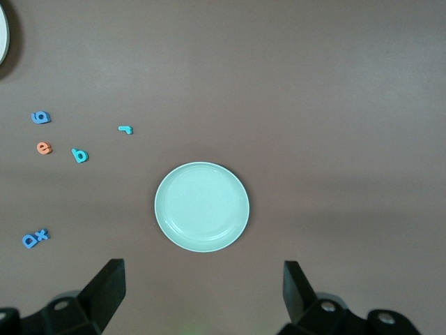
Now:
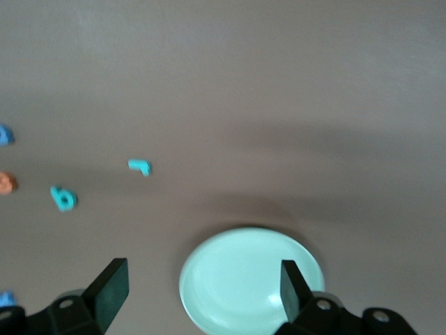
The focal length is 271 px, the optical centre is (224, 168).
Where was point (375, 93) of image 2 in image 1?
[259, 70]
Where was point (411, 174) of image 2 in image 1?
[293, 118]
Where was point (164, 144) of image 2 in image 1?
[139, 114]
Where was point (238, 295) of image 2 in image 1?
[196, 216]
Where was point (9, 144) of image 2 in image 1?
[47, 122]
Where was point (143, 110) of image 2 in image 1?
[124, 94]
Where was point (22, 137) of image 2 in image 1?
[55, 117]
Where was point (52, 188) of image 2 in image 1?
[73, 149]
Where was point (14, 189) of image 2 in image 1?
[50, 152]
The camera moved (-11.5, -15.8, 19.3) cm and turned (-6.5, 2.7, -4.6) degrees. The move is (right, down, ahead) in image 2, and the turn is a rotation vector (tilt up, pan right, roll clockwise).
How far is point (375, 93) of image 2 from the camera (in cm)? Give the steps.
In image 1: (259, 70)
Lens distortion: small
With the camera's turn undone = (259, 70) rotated by (6.5, -2.7, 4.6) degrees = (257, 37)
Parallax in x = 257 - 375 = -118 px
Pixels from centre = 257 - 224 = 33 px
Depth = (focal length · move right - pixels from centre · move ahead) / parallax = (271 · (-11.5) - 33 · 19.3) / (-118) = (-3116.5 - 636.9) / (-118) = -3753.4 / (-118) = 31.8 cm
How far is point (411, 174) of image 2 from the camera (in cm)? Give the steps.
In image 1: (293, 118)
Lens distortion: small
With the camera's turn undone = (293, 118) rotated by (6.5, -2.7, 4.6) degrees = (286, 92)
Parallax in x = 286 - 411 = -125 px
Pixels from centre = 286 - 224 = 62 px
Depth = (focal length · move right - pixels from centre · move ahead) / parallax = (271 · (-11.5) - 62 · 19.3) / (-125) = (-3116.5 - 1196.6) / (-125) = -4313.1 / (-125) = 34.5 cm
